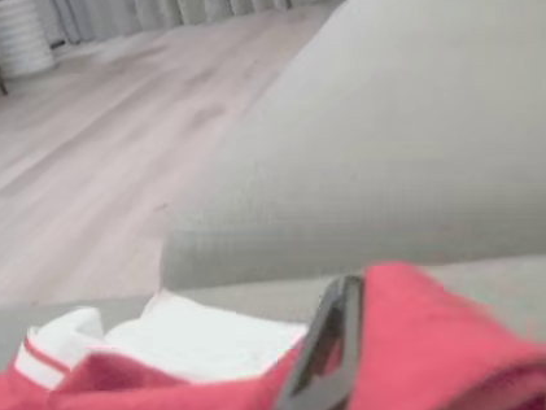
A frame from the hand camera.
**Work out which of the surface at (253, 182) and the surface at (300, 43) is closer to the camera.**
The surface at (253, 182), I think.

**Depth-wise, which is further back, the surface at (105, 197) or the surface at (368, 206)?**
That's the surface at (105, 197).

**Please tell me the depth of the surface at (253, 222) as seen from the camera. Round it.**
It's 0.5 m away.

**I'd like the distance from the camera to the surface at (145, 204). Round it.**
The camera is 1.5 m from the surface at (145, 204).

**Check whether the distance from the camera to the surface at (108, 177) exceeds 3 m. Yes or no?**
No

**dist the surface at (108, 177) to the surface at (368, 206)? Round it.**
Approximately 1.3 m.

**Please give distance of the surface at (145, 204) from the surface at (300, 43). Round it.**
Around 1.4 m.

